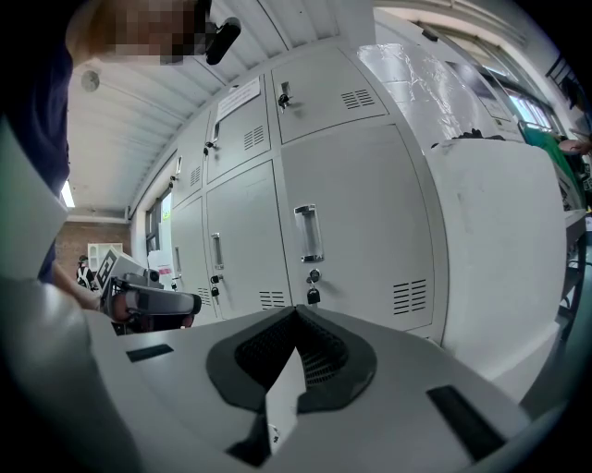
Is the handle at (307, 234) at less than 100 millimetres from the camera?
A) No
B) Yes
A
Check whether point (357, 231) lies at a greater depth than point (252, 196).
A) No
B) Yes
A
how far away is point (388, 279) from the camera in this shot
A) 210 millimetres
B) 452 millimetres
A
